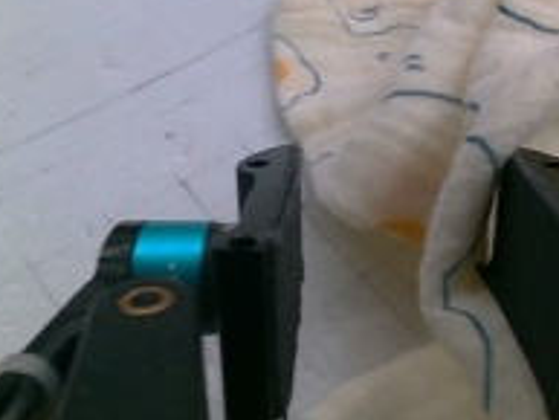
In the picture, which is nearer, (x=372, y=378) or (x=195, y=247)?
(x=195, y=247)

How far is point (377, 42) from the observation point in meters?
0.19

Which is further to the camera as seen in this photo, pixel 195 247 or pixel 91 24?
pixel 91 24

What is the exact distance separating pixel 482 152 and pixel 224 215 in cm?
7.1

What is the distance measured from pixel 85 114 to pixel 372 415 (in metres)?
0.11

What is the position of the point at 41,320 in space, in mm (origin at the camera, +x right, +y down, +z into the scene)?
(-50, 23, 140)

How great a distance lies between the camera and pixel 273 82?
18.1 centimetres

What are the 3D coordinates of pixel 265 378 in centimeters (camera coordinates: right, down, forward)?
(-0.2, 2.1, 7.9)

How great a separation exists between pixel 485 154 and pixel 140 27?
120mm

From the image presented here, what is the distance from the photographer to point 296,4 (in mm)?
198

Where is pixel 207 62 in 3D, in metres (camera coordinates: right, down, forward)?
(-0.021, -0.043, 0.182)

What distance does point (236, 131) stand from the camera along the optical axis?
0.17 metres

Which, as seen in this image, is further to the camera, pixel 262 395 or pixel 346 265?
pixel 346 265

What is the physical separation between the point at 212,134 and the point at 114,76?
0.03 metres

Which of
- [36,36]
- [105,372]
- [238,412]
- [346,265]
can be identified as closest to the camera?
[105,372]

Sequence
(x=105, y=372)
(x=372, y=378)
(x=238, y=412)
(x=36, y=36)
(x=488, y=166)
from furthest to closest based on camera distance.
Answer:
(x=36, y=36), (x=372, y=378), (x=488, y=166), (x=238, y=412), (x=105, y=372)

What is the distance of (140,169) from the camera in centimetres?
16.2

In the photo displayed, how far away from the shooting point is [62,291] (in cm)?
14.4

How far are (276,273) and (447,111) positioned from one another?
0.07m

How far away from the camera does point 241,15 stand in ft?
0.64

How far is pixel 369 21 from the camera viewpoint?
19.6cm

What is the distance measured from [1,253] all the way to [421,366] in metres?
0.10

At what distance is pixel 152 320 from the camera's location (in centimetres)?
6.8
